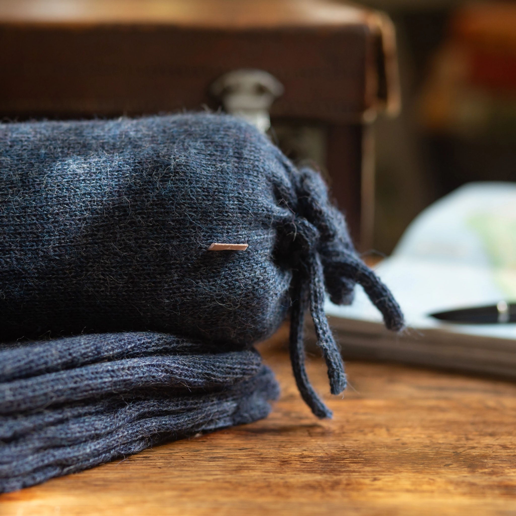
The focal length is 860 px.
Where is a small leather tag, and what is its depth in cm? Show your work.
Location: (228, 246)
Endpoints: (208, 248), (249, 246)
Size in pixels = √((249 − 208)² + (248 − 246)²) = 41 px
Real size ≈ 1.9 cm
Depth = focal length × real size / size in pixels = 860 × 1.9 / 41 = 39.9 cm
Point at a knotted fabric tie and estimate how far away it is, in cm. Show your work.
Location: (322, 276)
Endpoints: (312, 170), (330, 416)
Size in pixels = √((330 − 312)² + (416 − 170)²) = 247 px
Real size ≈ 12.9 cm
Depth = focal length × real size / size in pixels = 860 × 12.9 / 247 = 44.9 cm
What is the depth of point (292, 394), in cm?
49.9
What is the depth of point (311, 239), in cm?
44.0
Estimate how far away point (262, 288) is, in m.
0.421
